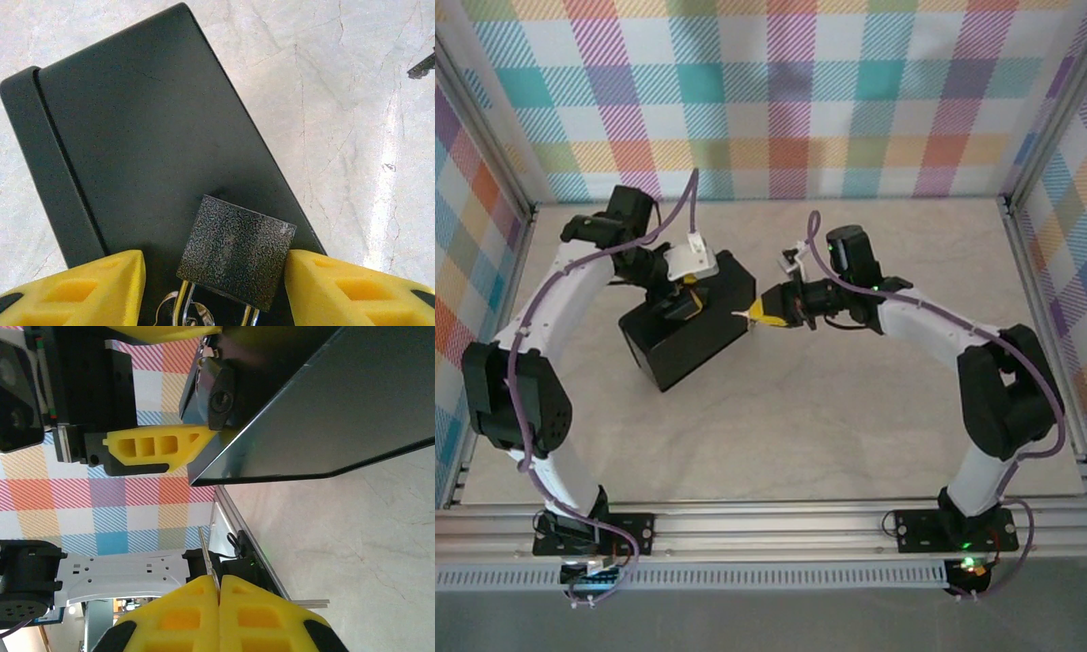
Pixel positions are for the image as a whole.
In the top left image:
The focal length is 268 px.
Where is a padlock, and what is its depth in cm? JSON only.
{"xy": [238, 250], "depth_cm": 8.1}
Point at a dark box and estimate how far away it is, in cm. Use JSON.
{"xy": [150, 136], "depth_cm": 10.5}
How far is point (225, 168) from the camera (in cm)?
9.9
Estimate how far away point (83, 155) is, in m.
0.108
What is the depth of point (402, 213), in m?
0.257
